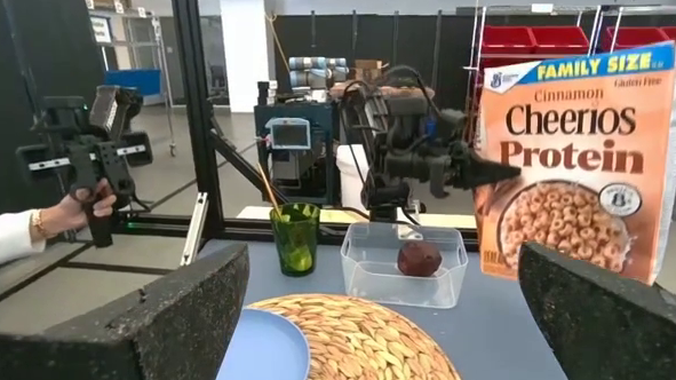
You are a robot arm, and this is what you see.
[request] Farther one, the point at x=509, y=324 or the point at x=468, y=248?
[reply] the point at x=468, y=248
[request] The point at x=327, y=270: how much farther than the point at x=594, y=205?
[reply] approximately 0.224 meters
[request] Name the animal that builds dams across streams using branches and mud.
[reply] The beaver builds dams across streams using branches and mud.
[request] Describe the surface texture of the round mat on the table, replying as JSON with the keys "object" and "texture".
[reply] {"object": "round mat", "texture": "woven"}
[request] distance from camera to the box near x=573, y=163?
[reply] approximately 0.453 meters
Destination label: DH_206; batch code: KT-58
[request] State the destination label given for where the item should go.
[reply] The destination label is DH_206.
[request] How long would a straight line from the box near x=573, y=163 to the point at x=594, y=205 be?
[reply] approximately 0.057 meters
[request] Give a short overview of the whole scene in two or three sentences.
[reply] A table in a workshop-like room holds a woven mat, a blue plate, a green cup and a clear plastic container with a dark reddish-brown round object in it. A black robotic gripper is next to a cereal box on the right, while a person's hand holds a black device on the left. Shelving and red bins are visible in the background.
